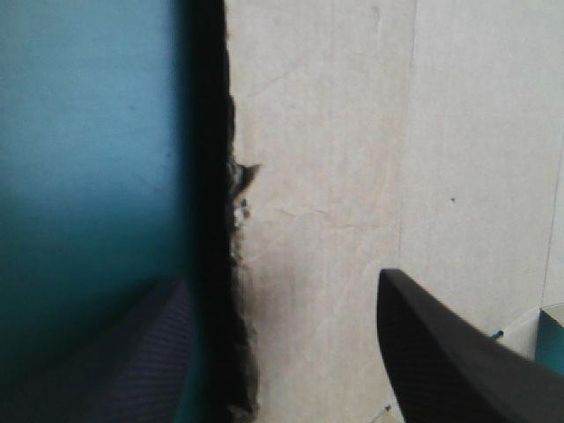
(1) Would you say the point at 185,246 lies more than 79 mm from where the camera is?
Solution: yep
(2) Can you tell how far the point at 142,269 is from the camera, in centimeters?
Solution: 11.4 cm
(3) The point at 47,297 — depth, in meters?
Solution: 0.101 m
